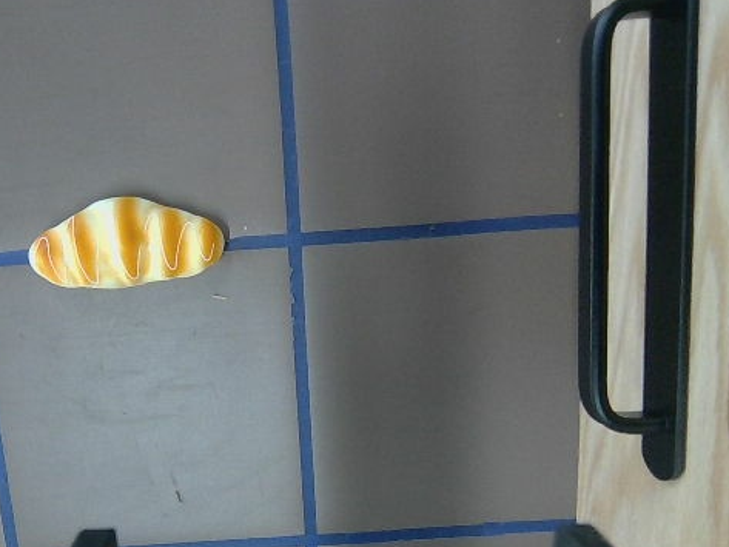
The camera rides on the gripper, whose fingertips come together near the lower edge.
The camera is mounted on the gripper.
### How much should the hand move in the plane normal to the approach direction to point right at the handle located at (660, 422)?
To center the handle located at (660, 422) on the tool axis, the gripper moves 15.1 cm to the right and 2.0 cm down.

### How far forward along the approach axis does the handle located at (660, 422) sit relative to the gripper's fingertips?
The gripper's remaining advance to be level with the handle located at (660, 422) is 16.1 cm.

